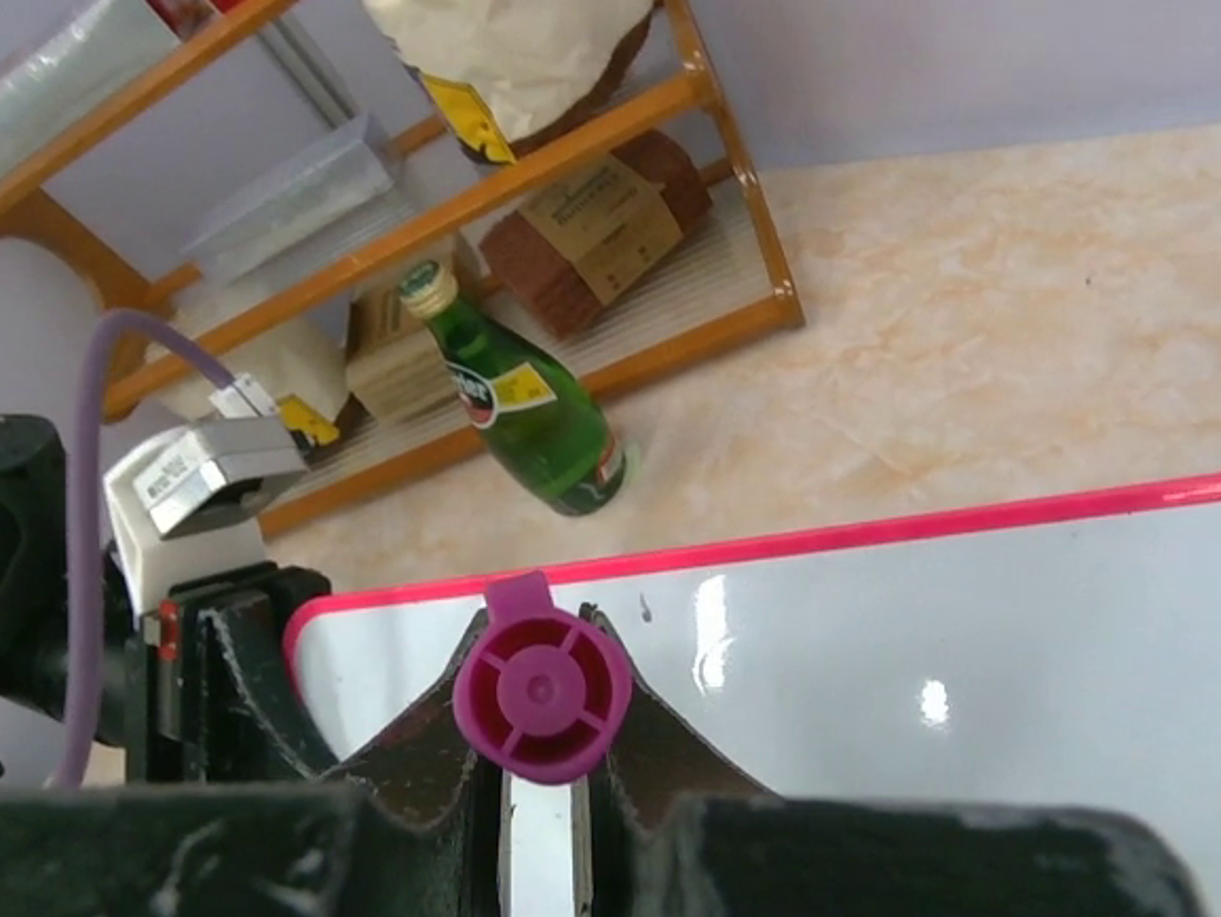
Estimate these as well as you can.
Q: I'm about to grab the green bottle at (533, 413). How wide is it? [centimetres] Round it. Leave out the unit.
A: 6
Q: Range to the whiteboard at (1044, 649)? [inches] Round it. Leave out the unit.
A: 7
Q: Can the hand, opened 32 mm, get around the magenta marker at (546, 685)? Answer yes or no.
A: Yes.
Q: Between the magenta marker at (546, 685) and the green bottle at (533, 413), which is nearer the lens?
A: magenta marker
